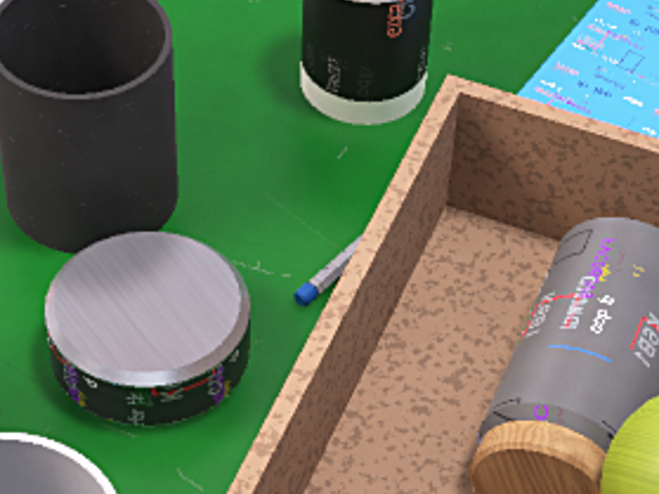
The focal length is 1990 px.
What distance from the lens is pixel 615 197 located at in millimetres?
877

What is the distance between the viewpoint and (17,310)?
87.5 centimetres

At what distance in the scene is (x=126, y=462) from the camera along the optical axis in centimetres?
82.3

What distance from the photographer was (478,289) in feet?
2.915

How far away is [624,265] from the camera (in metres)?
0.812

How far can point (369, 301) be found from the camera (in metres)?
0.821
